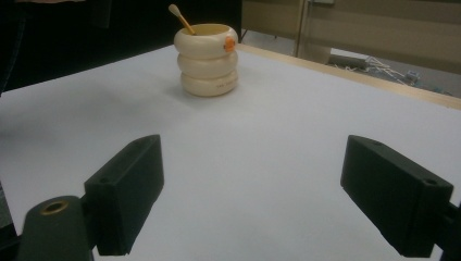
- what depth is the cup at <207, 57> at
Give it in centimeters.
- 35.7 centimeters
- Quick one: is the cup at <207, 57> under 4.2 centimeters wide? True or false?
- False
